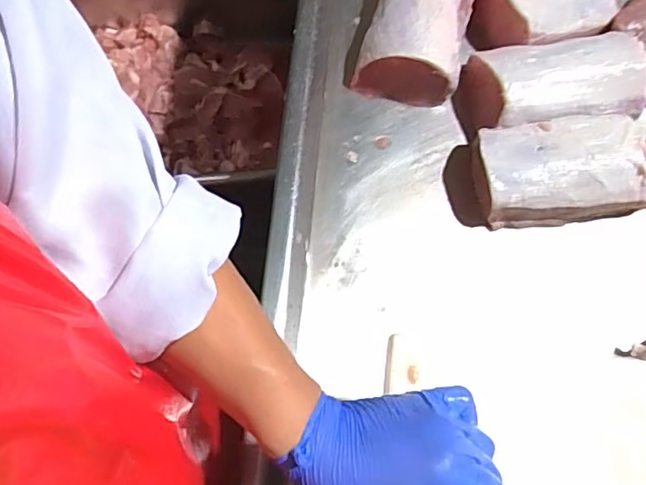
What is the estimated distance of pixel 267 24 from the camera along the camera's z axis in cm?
145.5

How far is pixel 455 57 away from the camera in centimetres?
64.7

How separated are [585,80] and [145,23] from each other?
113.0cm

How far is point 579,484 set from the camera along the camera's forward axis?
52.2 centimetres

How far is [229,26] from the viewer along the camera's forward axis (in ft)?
4.87

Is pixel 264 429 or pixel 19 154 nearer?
pixel 19 154

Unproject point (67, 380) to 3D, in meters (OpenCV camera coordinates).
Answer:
(-0.105, 0.057, 0.232)

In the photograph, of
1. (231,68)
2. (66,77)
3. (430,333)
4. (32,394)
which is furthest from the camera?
(231,68)

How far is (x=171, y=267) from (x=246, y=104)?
113.5 cm

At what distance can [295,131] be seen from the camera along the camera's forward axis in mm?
635

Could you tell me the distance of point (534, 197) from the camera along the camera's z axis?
0.59m

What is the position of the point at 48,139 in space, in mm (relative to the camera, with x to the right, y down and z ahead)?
(-133, -50, 273)

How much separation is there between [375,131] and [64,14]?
43.3 cm

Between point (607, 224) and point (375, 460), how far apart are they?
0.46 metres

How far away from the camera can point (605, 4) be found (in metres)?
0.69

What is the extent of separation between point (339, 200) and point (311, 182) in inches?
1.46

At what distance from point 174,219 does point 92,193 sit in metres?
0.04

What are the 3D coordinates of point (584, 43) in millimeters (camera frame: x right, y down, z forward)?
(297, -227, 658)

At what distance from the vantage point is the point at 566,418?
553 millimetres

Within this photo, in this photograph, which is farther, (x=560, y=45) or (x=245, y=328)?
(x=560, y=45)

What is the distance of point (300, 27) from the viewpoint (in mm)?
677

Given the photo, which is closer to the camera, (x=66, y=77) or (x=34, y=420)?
(x=34, y=420)

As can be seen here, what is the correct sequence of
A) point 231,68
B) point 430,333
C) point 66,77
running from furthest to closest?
point 231,68
point 430,333
point 66,77
